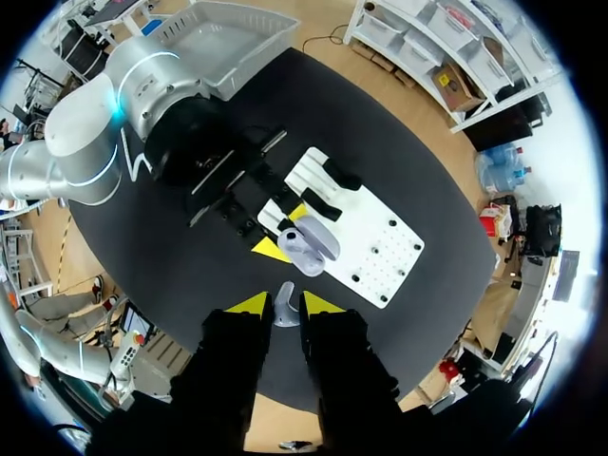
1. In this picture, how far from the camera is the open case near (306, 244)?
The camera is 171 millimetres from the open case near (306, 244).
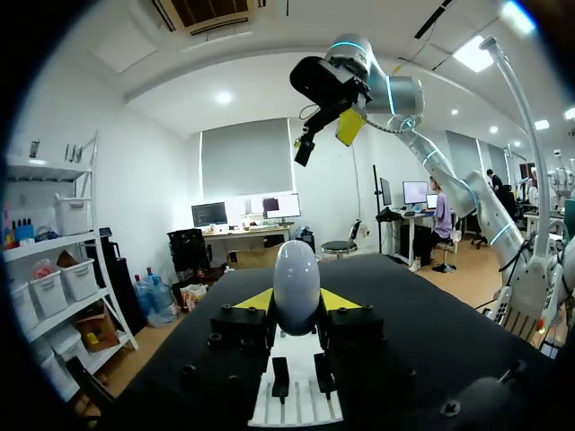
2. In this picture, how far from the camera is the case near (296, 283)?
The camera is 86 millimetres from the case near (296, 283).
